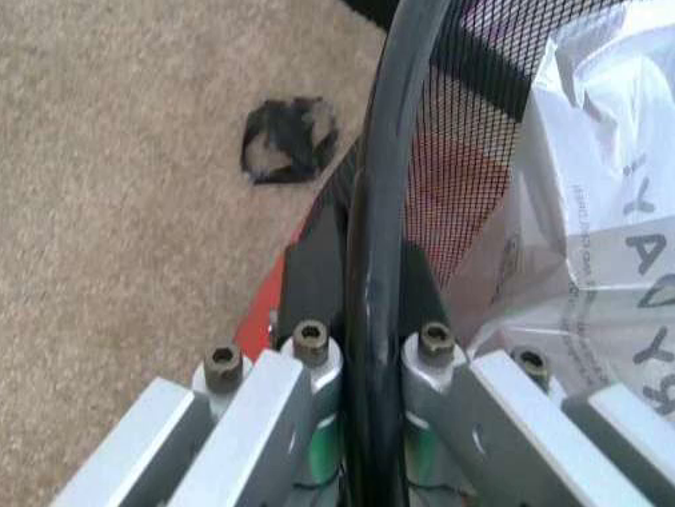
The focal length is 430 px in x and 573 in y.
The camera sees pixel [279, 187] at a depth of fifteen inches.
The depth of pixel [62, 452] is eleven inches.
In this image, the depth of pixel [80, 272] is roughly twelve inches.
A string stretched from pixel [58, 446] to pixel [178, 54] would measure nine inches.
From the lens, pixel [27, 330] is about eleven inches away.
